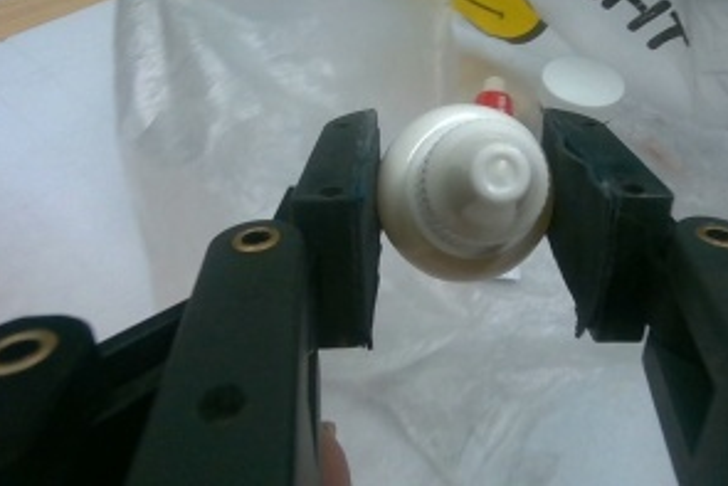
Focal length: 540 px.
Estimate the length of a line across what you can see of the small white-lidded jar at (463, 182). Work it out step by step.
True size ≈ 3.3 cm
Opposite edges: (463, 104), (463, 280)
Apparent size = 280 - 104 = 176 px
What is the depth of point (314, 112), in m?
0.191
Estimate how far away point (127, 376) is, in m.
0.066
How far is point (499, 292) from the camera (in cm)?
23.3
